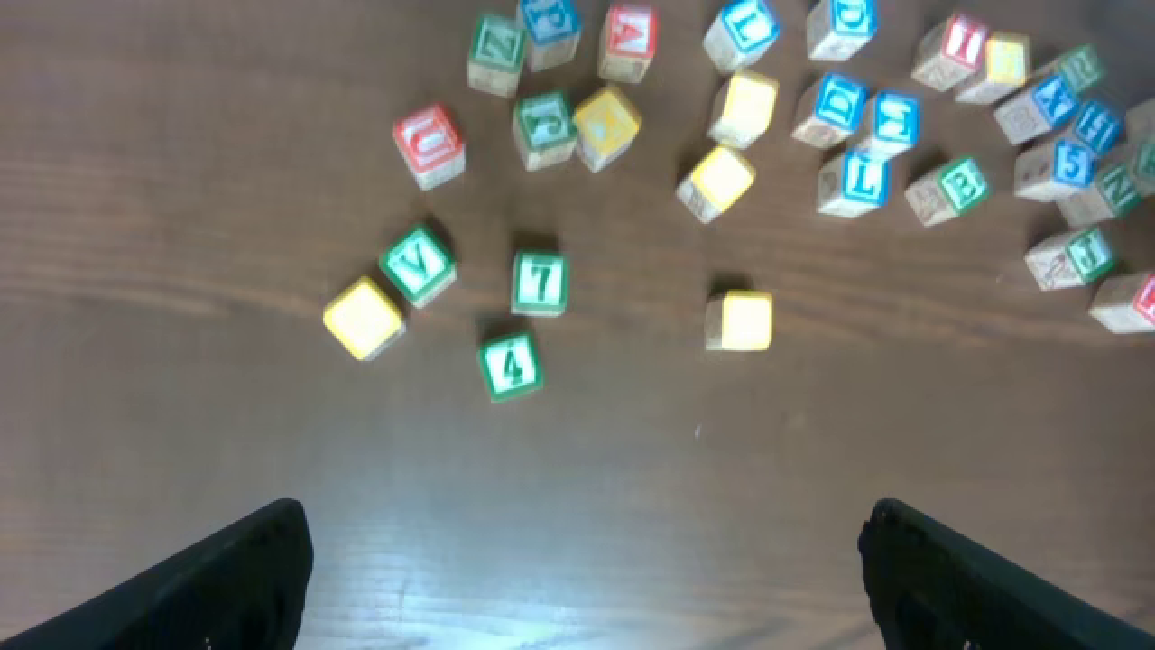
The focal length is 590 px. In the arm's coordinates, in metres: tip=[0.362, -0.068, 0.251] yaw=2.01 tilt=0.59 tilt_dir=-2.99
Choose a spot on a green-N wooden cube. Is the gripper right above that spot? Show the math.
Green-N wooden cube: at (538, 268)
Going straight down, the gripper lands at: (498, 428)
Error right in the image ≈ 0.019 m
Error up in the image ≈ 0.090 m
Image right, in the arm's axes = (cos(yaw), sin(yaw)) = (cos(2.01), sin(2.01)) = (-0.425, 0.905)
Image up, in the arm's axes = (-sin(yaw), cos(yaw)) = (-0.905, -0.425)
Move = error right · image right + error up · image up = 0.019 · (-0.425, 0.905) + 0.090 · (-0.905, -0.425) = (-0.090, -0.021) m
New position = tip + move = (0.362, -0.068) + (-0.090, -0.021) = (0.272, -0.089) m
Distance to move = √((-0.090)² + (-0.021)²) = 0.092 m
Lined up (within 0.02 m)? 0.092 ≥ 0.02, so no
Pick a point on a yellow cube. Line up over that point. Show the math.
Yellow cube: at (363, 318)
Going straight down, the gripper lands at: (498, 428)
Error right in the image ≈ -0.073 m
Error up in the image ≈ 0.060 m
Image right, in the arm's axes = (cos(yaw), sin(yaw)) = (cos(2.01), sin(2.01)) = (-0.425, 0.905)
Image up, in the arm's axes = (-sin(yaw), cos(yaw)) = (-0.905, -0.425)
Move = error right · image right + error up · image up = -0.073 · (-0.425, 0.905) + 0.060 · (-0.905, -0.425) = (-0.023, -0.092) m
New position = tip + move = (0.362, -0.068) + (-0.023, -0.092) = (0.339, -0.160) m
Distance to move = √((-0.023)² + (-0.092)²) = 0.095 m
Lined up to begin with (within 0.02 m)? 0.095 ≥ 0.02, so no
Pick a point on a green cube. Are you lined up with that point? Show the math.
Green cube: at (419, 264)
Going straight down, the gripper lands at: (498, 428)
Error right in the image ≈ -0.046 m
Error up in the image ≈ 0.090 m
Image right, in the arm's axes = (cos(yaw), sin(yaw)) = (cos(2.01), sin(2.01)) = (-0.425, 0.905)
Image up, in the arm's axes = (-sin(yaw), cos(yaw)) = (-0.905, -0.425)
Move = error right · image right + error up · image up = -0.046 · (-0.425, 0.905) + 0.090 · (-0.905, -0.425) = (-0.062, -0.080) m
New position = tip + move = (0.362, -0.068) + (-0.062, -0.080) = (0.300, -0.148) m
Distance to move = √((-0.062)² + (-0.080)²) = 0.101 m
Lined up (within 0.02 m)? 0.101 ≥ 0.02, so no
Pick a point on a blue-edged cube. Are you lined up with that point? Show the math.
Blue-edged cube: at (744, 29)
Going straight down, the gripper lands at: (498, 428)
Error right in the image ≈ 0.145 m
Error up in the image ≈ 0.247 m
Image right, in the arm's axes = (cos(yaw), sin(yaw)) = (cos(2.01), sin(2.01)) = (-0.425, 0.905)
Image up, in the arm's axes = (-sin(yaw), cos(yaw)) = (-0.905, -0.425)
Move = error right · image right + error up · image up = 0.145 · (-0.425, 0.905) + 0.247 · (-0.905, -0.425) = (-0.285, 0.026) m
New position = tip + move = (0.362, -0.068) + (-0.285, 0.026) = (0.077, -0.042) m
Distance to move = √((-0.285)² + 0.026²) = 0.286 m
Lined up (within 0.02 m)? 0.286 ≥ 0.02, so no
